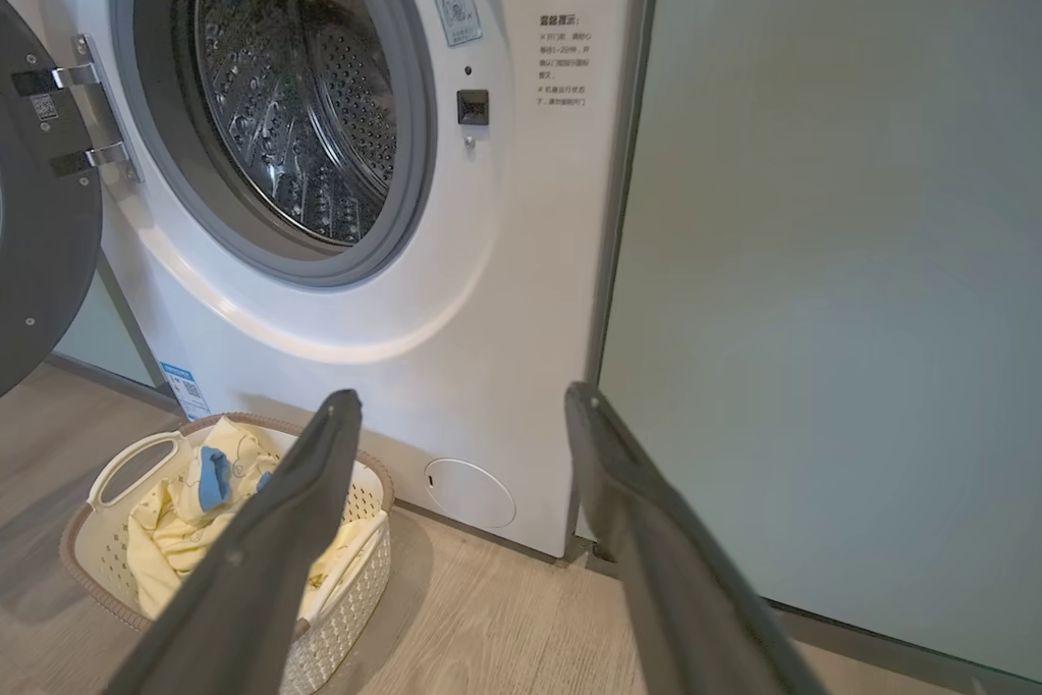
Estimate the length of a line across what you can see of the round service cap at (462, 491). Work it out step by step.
Physical size: about 11.1 cm
Edges: (423, 476), (515, 512)
Size in the image = sqrt((515 - 423)^2 + (512 - 476)^2) = 99 px
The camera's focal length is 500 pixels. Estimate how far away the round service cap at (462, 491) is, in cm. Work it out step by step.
Distance from the camera = focal length * physical size / size in the image = 500 * 11.1 / 99 = 56.1 cm
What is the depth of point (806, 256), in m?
0.287
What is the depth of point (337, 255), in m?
0.469
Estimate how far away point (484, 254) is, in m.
0.384
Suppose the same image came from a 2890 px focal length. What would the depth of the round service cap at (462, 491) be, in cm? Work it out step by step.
Distance from the camera = focal length * physical size / size in the image = 2890 * 11.1 / 99 = 324.0 cm
